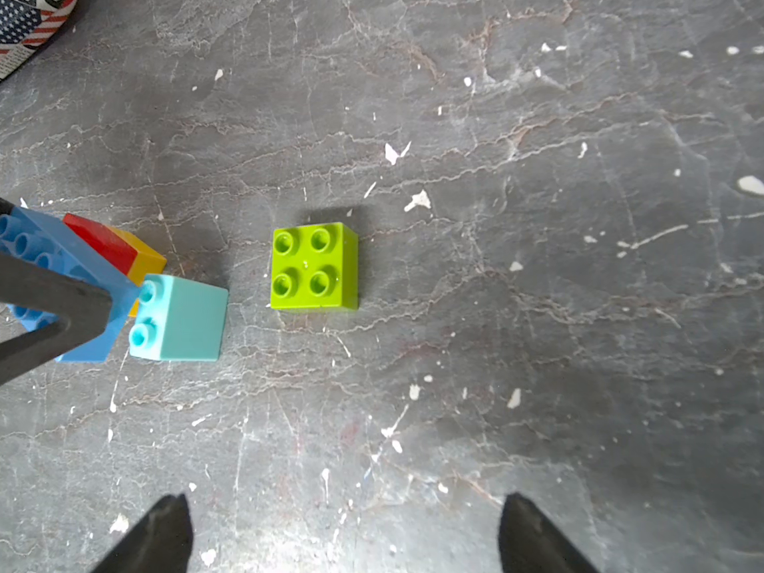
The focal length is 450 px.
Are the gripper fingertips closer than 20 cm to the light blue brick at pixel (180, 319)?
Yes
